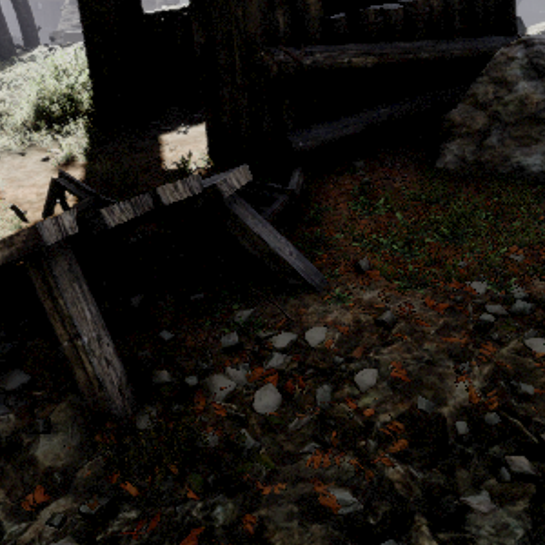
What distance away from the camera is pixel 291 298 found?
3.04 m

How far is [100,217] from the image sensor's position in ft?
8.02

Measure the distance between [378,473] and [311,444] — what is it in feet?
0.89

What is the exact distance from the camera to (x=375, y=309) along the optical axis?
2.97 m

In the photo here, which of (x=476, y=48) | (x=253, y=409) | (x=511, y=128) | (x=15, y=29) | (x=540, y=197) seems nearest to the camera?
(x=253, y=409)

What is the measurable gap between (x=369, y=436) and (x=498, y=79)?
344 centimetres

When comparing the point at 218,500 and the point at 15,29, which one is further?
the point at 15,29

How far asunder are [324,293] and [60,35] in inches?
1000

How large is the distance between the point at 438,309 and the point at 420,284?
232 millimetres

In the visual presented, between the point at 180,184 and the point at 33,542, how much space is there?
1.60 meters

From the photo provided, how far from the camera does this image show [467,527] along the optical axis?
76.5 inches

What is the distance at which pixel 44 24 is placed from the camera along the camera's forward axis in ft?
138

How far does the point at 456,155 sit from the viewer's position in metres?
4.40

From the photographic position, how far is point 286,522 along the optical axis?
204 centimetres

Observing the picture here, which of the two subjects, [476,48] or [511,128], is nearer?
[511,128]

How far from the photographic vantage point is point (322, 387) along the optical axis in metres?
2.47

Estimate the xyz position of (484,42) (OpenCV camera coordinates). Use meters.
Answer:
(2.16, -2.36, 5.73)

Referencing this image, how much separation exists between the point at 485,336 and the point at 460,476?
793mm

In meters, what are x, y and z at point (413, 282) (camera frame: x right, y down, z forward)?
(0.74, 0.04, 3.09)

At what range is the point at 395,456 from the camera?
2197 mm

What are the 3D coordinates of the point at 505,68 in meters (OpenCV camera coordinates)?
(1.86, -1.65, 4.50)

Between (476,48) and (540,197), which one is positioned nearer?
(540,197)

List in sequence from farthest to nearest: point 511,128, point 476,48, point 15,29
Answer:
point 15,29, point 476,48, point 511,128
